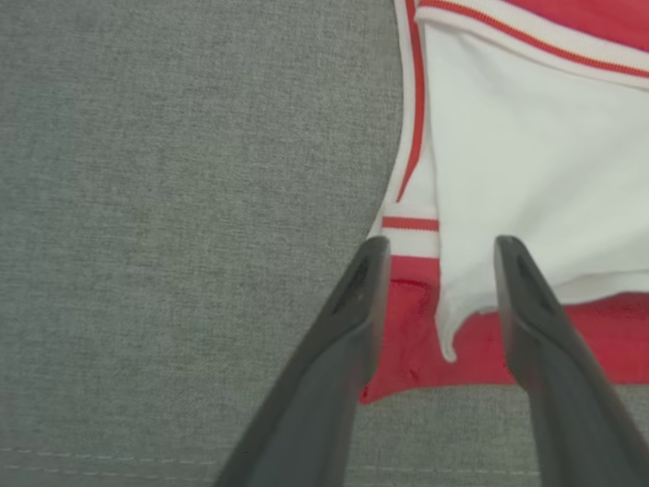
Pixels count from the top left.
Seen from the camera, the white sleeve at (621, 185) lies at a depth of 12.8cm.
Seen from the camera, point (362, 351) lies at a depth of 8.0cm.
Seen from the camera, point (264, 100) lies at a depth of 16.9cm.
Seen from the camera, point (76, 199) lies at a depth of 17.0cm.
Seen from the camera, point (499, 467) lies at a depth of 15.2cm.
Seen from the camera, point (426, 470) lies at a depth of 15.5cm.
